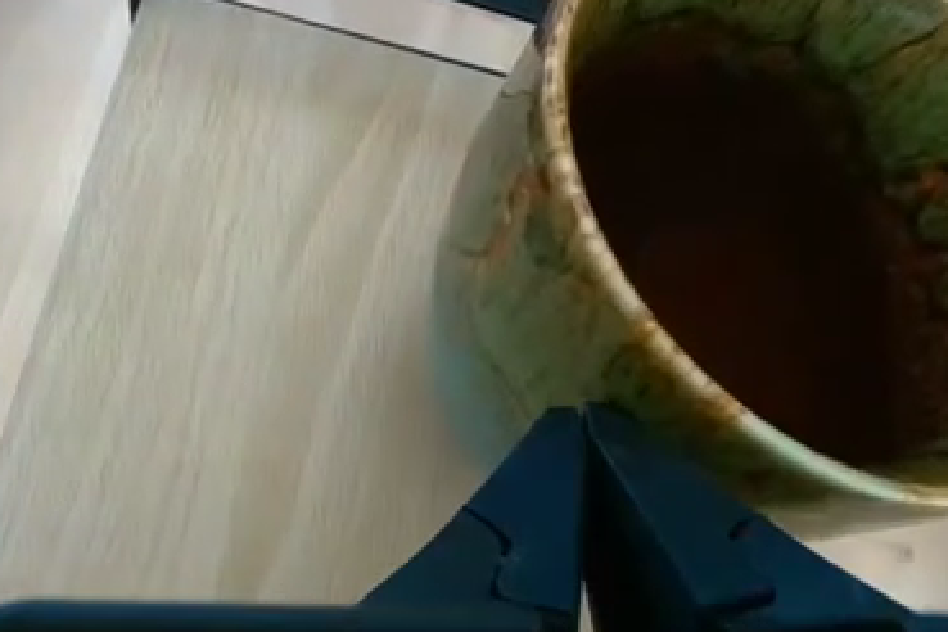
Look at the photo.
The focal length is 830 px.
Estimate the sideways and vertical offset of the olive-brown mug located at [797, 209] from the gripper's line of sight. (in mm) Use signs: + is right and down. Answer: [56, -10]
30 mm forward along the gripper axis — would that still leave it short of the olive-brown mug located at [797, 209]? True or false? Answer: true
